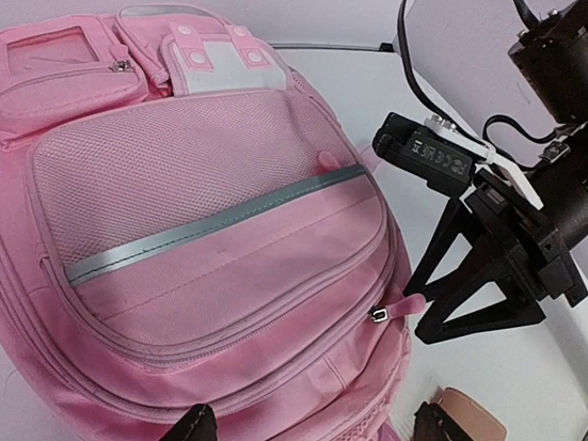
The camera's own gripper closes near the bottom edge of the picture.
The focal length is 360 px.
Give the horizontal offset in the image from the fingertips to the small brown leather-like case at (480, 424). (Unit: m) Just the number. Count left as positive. -0.138
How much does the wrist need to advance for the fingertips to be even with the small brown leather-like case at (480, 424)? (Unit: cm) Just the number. 10.8
